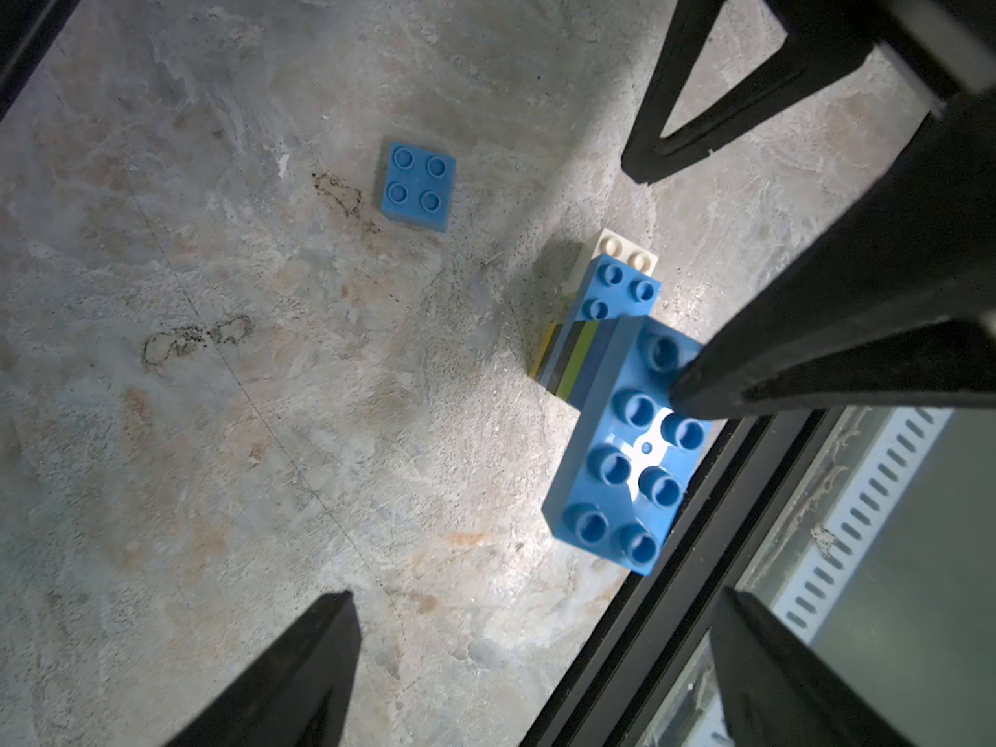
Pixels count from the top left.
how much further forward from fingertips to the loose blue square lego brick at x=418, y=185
16.9 centimetres
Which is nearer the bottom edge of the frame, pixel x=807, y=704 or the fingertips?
pixel x=807, y=704
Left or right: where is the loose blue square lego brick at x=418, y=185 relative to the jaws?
left
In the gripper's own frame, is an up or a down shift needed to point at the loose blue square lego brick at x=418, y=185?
up
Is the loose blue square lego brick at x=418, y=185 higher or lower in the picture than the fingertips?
higher
